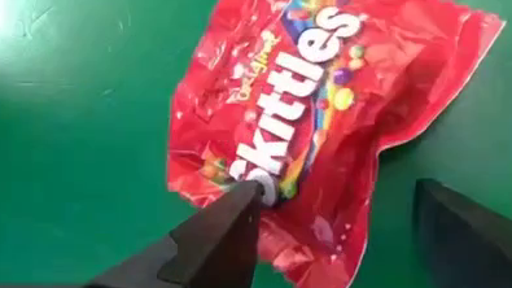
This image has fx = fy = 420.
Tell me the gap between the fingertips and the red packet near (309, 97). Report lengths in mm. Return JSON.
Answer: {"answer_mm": 29}
